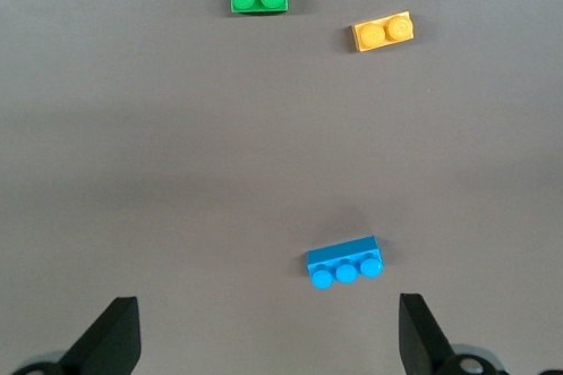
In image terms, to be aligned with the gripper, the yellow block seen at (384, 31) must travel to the left.
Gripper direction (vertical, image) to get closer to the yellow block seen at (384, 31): up.
